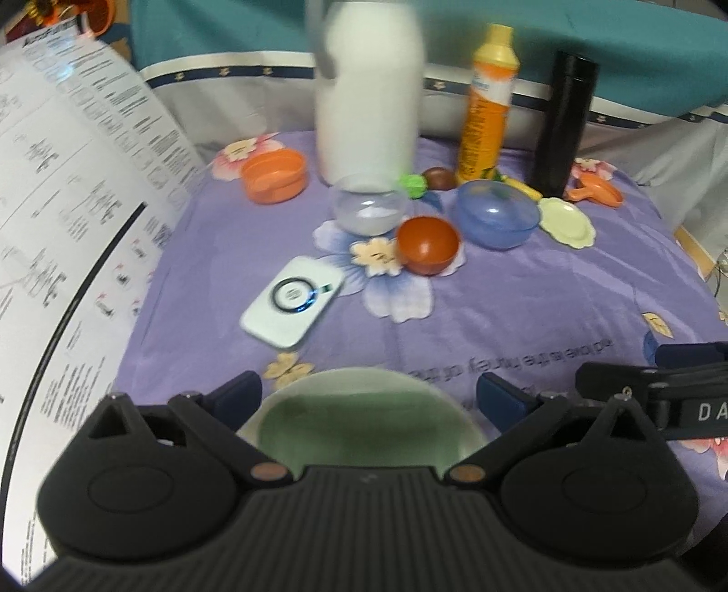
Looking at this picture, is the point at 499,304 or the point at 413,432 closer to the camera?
the point at 413,432

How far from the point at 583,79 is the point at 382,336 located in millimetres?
426

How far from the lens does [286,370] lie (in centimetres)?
26.8

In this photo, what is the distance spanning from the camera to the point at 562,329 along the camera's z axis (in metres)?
0.300

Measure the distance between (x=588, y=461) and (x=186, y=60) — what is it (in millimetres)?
695

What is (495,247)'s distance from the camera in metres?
0.370

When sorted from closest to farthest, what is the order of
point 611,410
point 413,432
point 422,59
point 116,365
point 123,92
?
point 611,410 → point 413,432 → point 116,365 → point 422,59 → point 123,92

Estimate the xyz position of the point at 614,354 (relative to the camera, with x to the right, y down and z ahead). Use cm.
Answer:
(25.7, 6.7, 27.4)

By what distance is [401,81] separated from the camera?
343mm

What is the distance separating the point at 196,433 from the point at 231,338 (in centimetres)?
23.6

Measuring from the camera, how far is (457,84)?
449 mm

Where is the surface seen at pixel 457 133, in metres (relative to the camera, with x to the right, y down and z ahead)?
(0.157, -0.267, 0.517)

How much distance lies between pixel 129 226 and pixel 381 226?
330 millimetres

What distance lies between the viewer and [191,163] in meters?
0.527

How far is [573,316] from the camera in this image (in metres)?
0.310

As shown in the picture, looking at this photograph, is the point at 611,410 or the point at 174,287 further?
the point at 174,287

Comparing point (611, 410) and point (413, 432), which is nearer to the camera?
point (611, 410)

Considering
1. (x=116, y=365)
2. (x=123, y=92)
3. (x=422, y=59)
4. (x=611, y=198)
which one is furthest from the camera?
(x=611, y=198)

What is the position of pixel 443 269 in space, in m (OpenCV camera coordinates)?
(0.082, -0.022, 0.352)

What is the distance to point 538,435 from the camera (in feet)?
0.232

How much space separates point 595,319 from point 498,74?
0.987ft

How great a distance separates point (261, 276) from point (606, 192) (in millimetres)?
594

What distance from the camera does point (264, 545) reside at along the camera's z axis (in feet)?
0.130
